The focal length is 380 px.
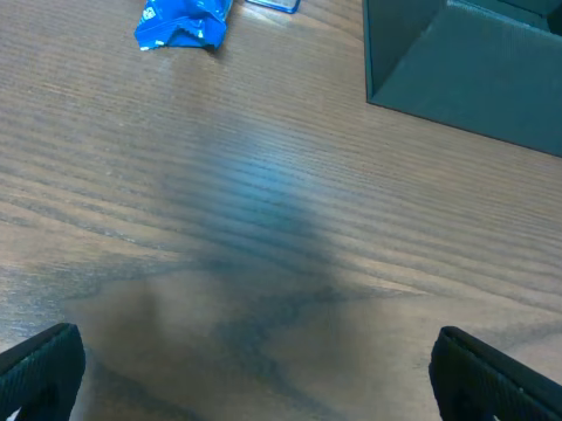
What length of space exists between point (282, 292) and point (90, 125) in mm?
132

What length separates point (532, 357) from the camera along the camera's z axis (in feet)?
0.704

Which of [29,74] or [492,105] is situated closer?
[29,74]

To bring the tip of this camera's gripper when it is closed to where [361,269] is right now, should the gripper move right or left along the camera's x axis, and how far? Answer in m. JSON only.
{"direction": "right", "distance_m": 0.050}

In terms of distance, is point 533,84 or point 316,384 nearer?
point 316,384

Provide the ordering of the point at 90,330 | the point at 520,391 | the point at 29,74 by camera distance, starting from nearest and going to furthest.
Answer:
1. the point at 520,391
2. the point at 90,330
3. the point at 29,74

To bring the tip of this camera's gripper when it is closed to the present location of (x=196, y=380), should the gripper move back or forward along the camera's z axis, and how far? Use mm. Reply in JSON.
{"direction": "forward", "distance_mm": 64}

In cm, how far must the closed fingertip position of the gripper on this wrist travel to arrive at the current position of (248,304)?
8.5

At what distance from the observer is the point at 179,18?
0.227 metres

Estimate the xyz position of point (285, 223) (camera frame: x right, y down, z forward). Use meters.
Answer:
(0.002, 0.007, 0.203)

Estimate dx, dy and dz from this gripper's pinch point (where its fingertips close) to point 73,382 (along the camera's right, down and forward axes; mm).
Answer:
(-43, 8, -6)

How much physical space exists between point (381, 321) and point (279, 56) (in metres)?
0.178

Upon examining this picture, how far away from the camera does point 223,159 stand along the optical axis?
0.684 ft

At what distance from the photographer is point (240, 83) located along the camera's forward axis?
0.235 m

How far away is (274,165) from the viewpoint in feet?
0.711

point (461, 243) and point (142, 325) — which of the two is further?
point (461, 243)

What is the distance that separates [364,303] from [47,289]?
0.490ft

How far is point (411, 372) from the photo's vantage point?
0.622 ft

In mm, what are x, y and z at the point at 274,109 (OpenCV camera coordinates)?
(-4, -62, 234)

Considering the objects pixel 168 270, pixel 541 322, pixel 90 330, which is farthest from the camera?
pixel 541 322

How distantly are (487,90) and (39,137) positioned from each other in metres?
0.257

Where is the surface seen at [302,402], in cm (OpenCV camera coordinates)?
(0.9, 8.5, 16.8)

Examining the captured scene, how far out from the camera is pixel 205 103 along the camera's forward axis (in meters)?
0.221

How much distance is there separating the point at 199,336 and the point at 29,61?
0.174 metres

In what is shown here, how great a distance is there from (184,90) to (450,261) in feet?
0.603

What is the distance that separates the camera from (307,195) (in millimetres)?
215

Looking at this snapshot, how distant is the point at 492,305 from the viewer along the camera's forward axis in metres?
0.221
